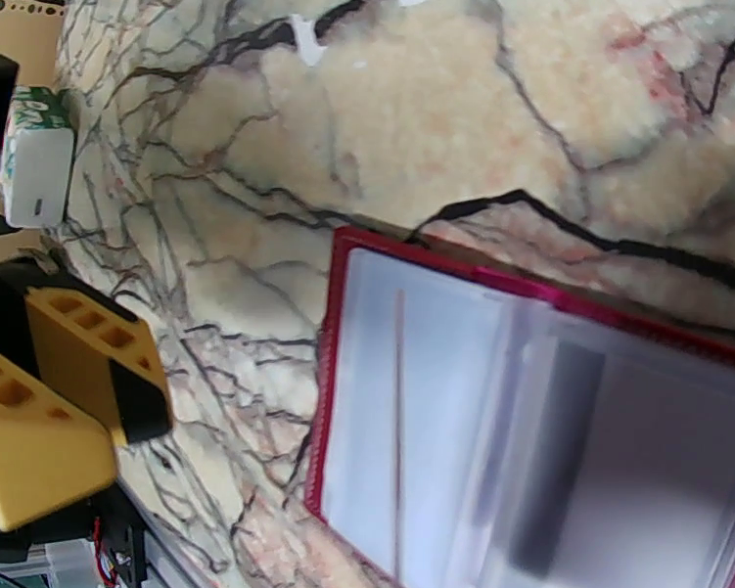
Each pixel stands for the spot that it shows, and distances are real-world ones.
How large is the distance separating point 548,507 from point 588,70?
10.3 centimetres

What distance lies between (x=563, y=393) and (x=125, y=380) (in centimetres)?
11.9

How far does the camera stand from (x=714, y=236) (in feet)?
0.398

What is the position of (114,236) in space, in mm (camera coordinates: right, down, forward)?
(-166, -37, 407)

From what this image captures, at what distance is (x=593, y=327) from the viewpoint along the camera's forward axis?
0.136 metres

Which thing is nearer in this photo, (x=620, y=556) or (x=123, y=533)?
(x=620, y=556)

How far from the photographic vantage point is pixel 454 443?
0.552 ft

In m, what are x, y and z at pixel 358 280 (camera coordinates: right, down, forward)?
(-0.003, -0.004, 0.197)

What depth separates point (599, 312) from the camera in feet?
0.458

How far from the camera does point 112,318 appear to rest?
0.642 feet

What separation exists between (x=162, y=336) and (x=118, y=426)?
0.166 m

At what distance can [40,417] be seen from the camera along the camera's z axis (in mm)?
145

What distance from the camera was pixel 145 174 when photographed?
363 millimetres

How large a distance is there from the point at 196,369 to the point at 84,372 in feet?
0.418

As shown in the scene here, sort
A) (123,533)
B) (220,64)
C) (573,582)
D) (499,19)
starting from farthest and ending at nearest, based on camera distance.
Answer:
(123,533), (220,64), (499,19), (573,582)

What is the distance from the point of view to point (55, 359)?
7.36 inches

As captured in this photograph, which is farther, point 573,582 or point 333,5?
point 333,5
